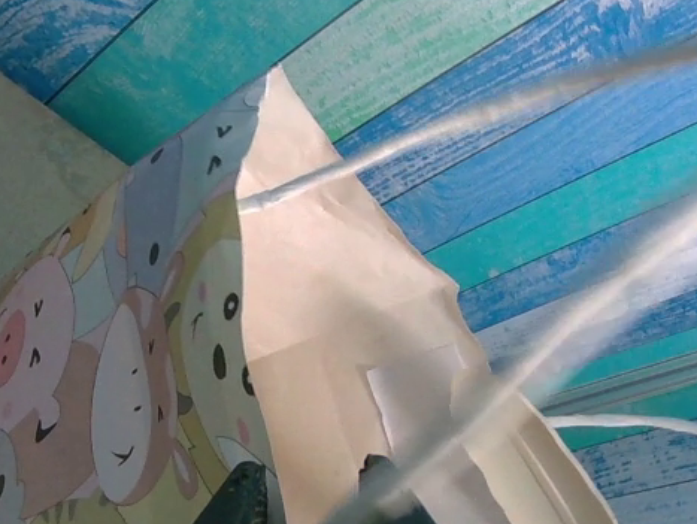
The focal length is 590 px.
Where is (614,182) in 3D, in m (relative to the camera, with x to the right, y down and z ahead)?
(0.268, -0.079, 0.608)

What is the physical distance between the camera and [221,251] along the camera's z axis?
0.125 metres

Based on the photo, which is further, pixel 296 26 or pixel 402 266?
pixel 296 26

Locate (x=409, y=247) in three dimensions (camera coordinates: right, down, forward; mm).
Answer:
(22, -5, 218)

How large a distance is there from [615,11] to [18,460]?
49.6 centimetres

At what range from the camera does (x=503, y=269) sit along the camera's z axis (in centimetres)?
70.2

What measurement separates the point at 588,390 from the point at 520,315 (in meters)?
0.255

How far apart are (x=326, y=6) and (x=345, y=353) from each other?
29.3 cm

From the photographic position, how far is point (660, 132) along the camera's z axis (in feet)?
1.844

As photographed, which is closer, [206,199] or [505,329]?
[206,199]

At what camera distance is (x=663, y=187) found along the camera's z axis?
617 mm

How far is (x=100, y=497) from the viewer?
0.436ft

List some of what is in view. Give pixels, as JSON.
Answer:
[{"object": "cord handle", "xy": [472, 405]}]

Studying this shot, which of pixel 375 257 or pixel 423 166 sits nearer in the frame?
pixel 375 257

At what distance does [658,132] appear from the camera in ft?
1.844

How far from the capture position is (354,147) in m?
0.543

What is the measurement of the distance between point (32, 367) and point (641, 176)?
593 mm

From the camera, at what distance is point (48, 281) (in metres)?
0.187
